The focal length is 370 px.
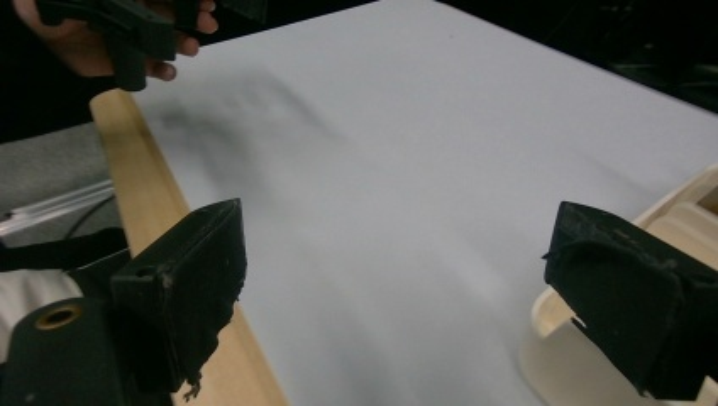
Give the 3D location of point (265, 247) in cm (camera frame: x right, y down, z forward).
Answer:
(-7.1, 3.4, 27.9)

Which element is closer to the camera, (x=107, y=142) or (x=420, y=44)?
(x=107, y=142)

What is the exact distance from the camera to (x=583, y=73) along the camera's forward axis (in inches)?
17.83

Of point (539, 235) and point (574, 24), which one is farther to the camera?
point (574, 24)

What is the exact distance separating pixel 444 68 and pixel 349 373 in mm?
387

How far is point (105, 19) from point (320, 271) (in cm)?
20.2

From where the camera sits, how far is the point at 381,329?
0.766ft

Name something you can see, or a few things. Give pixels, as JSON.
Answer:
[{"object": "rack", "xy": [595, 356]}]

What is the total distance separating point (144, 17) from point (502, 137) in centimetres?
31.1

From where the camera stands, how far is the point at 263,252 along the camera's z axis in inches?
10.87

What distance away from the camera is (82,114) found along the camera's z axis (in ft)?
3.785

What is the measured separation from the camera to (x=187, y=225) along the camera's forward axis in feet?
0.249

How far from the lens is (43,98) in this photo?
108.0 centimetres

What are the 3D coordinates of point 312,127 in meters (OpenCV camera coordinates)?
(-0.048, -0.078, 0.386)

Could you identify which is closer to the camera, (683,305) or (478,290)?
(683,305)

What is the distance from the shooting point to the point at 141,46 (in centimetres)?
21.0

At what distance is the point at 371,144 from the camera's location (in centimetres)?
36.3

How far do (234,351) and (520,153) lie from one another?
0.977 feet
